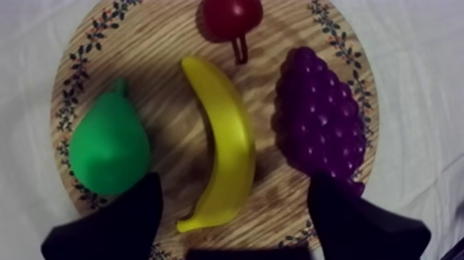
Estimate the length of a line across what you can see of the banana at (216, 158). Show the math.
Actual size ≈ 13.6 cm
Opposite edges: (215, 226), (219, 69)
Apparent size = √((219 - 215)² + (226 - 69)²) = 157 px
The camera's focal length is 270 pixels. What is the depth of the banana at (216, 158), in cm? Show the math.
Depth = focal length × actual size / apparent size = 270 × 13.6 / 157 = 23.4 cm
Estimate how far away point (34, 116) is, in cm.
22.2
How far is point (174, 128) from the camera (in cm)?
24.0
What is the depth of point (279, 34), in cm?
24.1
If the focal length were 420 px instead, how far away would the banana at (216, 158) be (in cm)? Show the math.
Depth = focal length × actual size / apparent size = 420 × 13.6 / 157 = 36.4 cm
